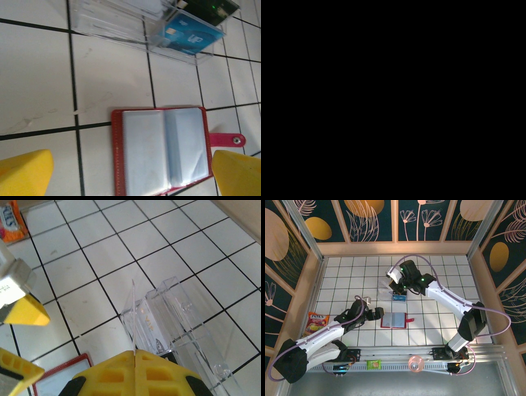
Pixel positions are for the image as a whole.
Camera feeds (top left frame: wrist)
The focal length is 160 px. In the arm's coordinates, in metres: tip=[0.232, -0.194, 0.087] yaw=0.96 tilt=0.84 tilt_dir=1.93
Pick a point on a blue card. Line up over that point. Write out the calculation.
Blue card: at (191, 34)
Spot straight below the gripper: (89, 147)
Offset right in the image ≈ 0.117 m
Offset up in the image ≈ 0.139 m
Image right, in the arm's axes = (cos(yaw), sin(yaw)) = (cos(0.96), sin(0.96)) = (0.574, 0.819)
Image up, in the arm's axes = (-sin(yaw), cos(yaw)) = (-0.819, 0.574)
Move = offset right · image right + offset up · image up = 0.117 · (0.574, 0.819) + 0.139 · (-0.819, 0.574) = (-0.047, 0.176) m
Goal = tip + move = (0.232, -0.194) + (-0.047, 0.176) = (0.185, -0.018) m
Length of the move = √((-0.047)² + 0.176²) = 0.182 m
Lined up to begin with (within 0.02 m)? 0.182 ≥ 0.02, so no
